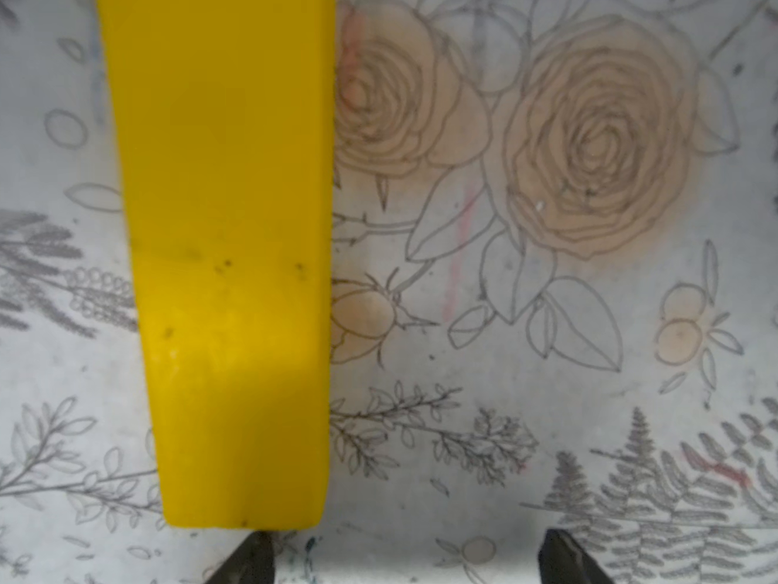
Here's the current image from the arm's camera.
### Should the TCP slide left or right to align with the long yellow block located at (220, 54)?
Left.

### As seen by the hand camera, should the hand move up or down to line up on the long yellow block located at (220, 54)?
Up.

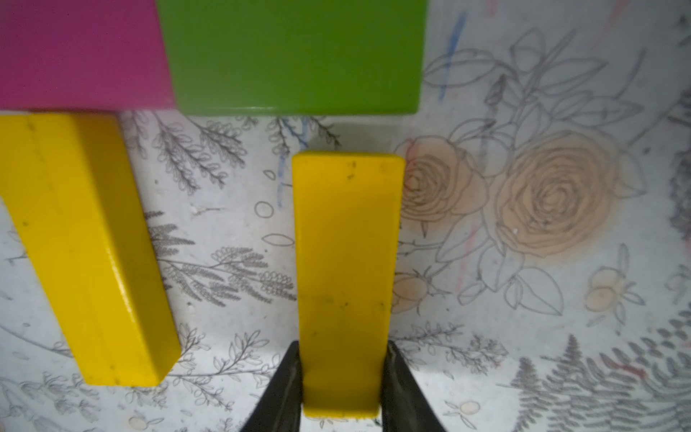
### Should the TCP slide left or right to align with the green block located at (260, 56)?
Left.

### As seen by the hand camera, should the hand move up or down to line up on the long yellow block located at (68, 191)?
Up.

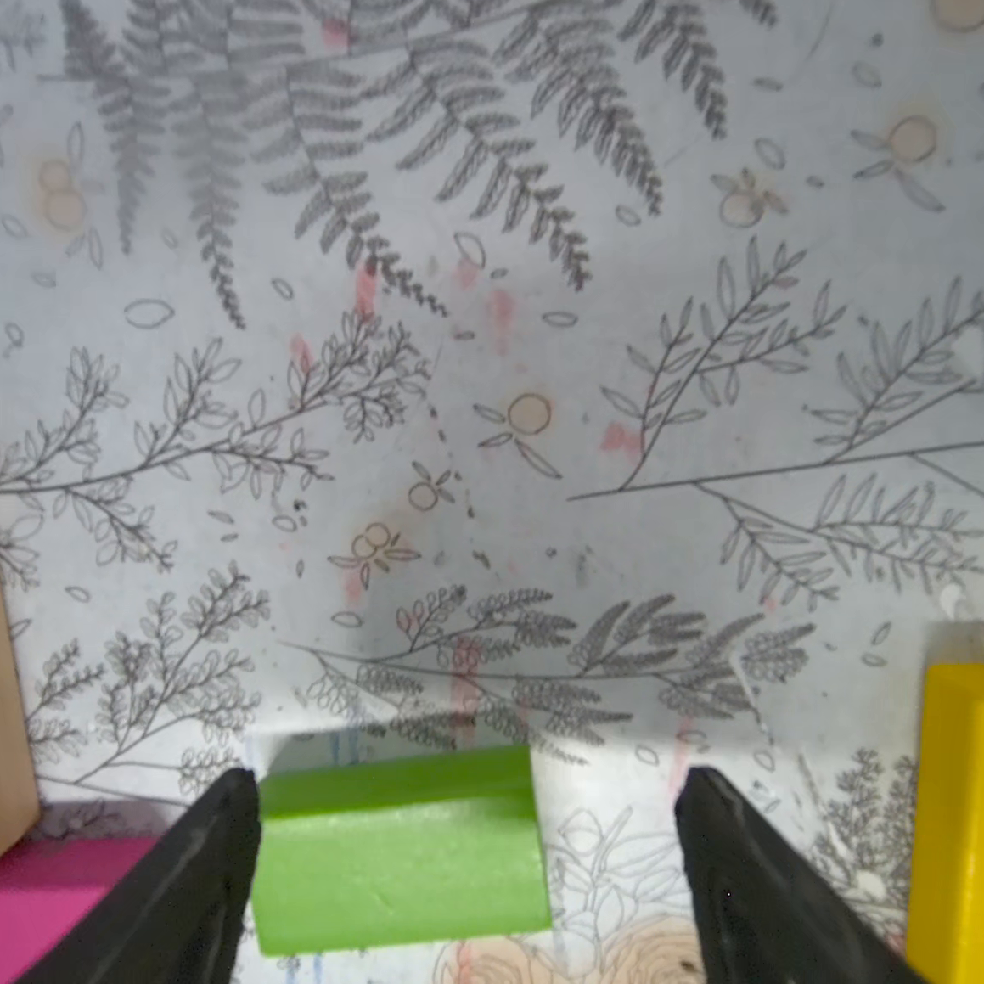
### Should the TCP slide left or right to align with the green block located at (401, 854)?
Left.

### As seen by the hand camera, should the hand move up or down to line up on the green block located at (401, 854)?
Down.

